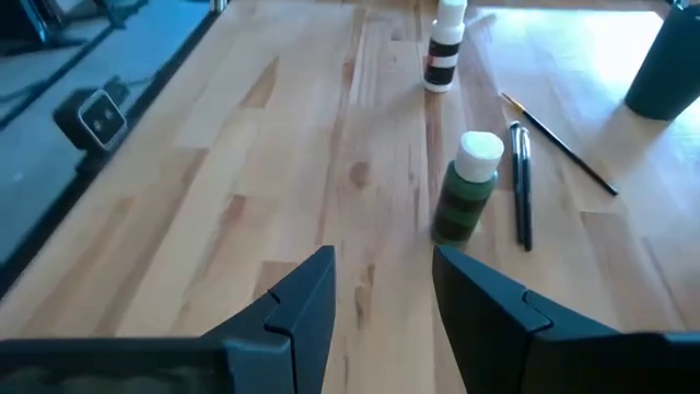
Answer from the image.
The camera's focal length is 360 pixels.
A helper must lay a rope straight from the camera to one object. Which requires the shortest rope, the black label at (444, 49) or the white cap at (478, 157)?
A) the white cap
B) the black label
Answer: A) the white cap
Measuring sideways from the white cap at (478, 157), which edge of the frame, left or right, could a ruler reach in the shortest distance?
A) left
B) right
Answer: B) right
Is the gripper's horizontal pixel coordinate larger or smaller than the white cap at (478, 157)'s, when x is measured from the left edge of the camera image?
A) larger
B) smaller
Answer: B) smaller
